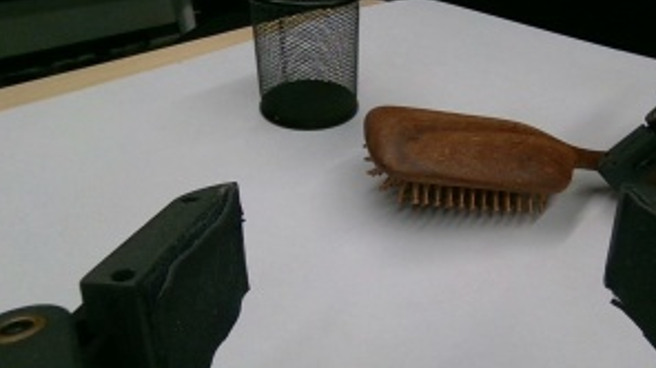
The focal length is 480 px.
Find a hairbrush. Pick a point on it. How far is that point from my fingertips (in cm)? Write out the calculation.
Where the fingertips would meet: at (439, 219), depth ≈ 11.2 cm
Hairbrush: at (470, 156), depth ≈ 29.6 cm
Ahead = object depth − fingertip depth = 29.6 − 11.2 = 18.4 cm
Right of the fingertips ≈ 3.6 cm
Down from the fingertips ≈ -3.5 cm
Total distance = √(ahead² + right² + down²) = √(18.4² + 3.6² + (-3.5)²) = 19.1 cm
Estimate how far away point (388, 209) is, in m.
0.313
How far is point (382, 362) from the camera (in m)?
0.223
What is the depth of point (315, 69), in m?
0.357
